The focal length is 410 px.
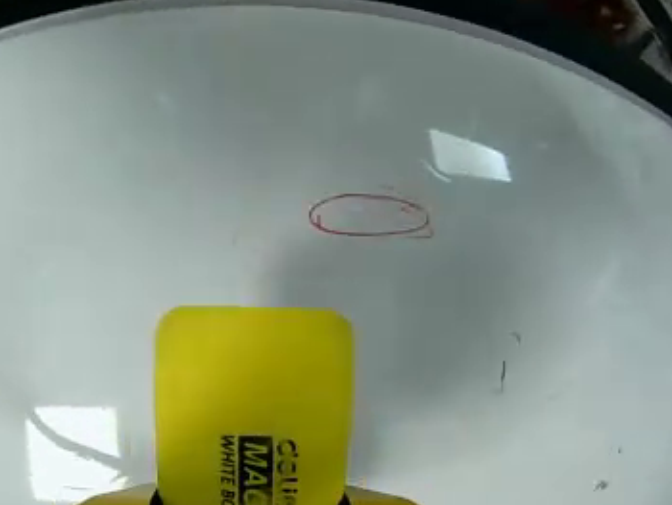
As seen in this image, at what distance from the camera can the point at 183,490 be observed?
75 mm

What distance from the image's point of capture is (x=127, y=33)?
0.205 metres

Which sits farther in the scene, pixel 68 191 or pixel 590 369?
pixel 590 369

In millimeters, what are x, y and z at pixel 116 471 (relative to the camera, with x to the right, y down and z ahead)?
(-103, 104, 152)

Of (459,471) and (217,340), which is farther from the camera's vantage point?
(459,471)

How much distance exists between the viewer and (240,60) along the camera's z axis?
21.4 centimetres

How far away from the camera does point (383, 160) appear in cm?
21.8

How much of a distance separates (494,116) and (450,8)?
0.098m

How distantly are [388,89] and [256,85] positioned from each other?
3.05 inches

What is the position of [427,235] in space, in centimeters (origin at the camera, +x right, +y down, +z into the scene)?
(4.9, -1.0, 21.4)

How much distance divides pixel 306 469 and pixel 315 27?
24.3 cm

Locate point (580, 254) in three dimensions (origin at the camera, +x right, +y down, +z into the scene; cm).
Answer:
(16.8, -0.6, 24.0)

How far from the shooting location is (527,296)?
222mm

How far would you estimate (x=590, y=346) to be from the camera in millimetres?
229

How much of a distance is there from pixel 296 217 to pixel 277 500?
14.2 cm

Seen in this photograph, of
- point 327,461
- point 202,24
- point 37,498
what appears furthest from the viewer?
point 202,24

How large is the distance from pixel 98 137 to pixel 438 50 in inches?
8.63

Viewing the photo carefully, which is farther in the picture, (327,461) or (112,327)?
(112,327)

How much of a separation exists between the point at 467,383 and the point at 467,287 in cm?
5.1

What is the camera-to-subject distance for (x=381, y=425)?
0.187 metres

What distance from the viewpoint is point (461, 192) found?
225mm

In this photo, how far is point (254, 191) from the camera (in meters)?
0.198

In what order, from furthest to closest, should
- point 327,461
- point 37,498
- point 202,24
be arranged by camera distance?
point 202,24, point 37,498, point 327,461
